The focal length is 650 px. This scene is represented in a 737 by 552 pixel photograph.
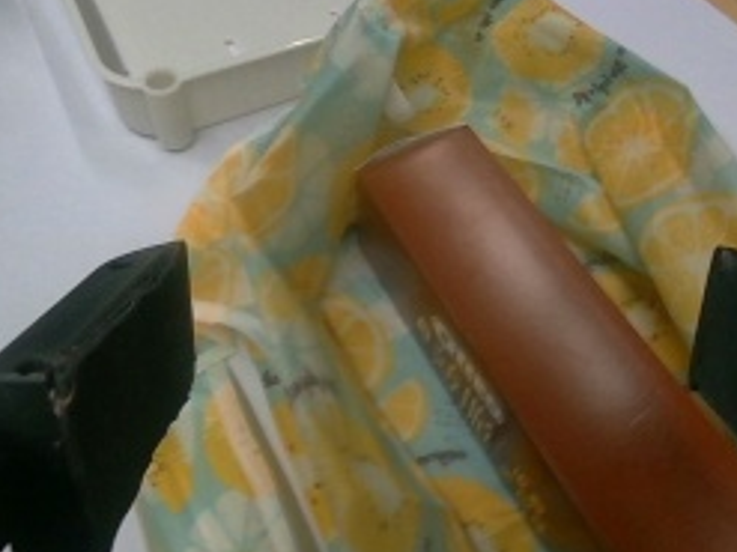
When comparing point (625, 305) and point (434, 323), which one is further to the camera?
point (625, 305)

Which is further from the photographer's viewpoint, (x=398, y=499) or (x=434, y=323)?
(x=434, y=323)

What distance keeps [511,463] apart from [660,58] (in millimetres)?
275

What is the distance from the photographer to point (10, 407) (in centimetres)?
6.5

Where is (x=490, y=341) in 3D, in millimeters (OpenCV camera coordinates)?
(37, 20, 198)

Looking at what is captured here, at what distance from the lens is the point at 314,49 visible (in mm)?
297

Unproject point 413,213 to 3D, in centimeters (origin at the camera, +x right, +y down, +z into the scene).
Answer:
(1.6, -2.2, 22.3)

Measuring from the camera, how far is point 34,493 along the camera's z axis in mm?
68

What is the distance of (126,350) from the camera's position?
0.077 m

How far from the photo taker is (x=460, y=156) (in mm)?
233

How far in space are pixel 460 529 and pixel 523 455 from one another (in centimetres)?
3.7

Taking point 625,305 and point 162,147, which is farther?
point 162,147

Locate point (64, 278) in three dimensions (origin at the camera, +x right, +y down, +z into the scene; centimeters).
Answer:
(-12.3, 0.1, 26.3)

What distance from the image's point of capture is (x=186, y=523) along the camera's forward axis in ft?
0.693

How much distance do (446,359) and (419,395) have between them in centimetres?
2.4

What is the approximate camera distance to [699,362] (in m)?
0.090

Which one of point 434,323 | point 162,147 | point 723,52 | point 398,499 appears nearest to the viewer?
point 398,499

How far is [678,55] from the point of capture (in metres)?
0.371

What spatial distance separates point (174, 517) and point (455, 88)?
20.6cm

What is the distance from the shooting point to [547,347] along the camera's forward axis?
0.196 metres

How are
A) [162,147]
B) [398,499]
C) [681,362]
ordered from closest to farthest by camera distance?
1. [398,499]
2. [681,362]
3. [162,147]

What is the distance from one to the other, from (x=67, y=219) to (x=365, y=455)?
181mm

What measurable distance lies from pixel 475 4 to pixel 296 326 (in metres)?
0.167
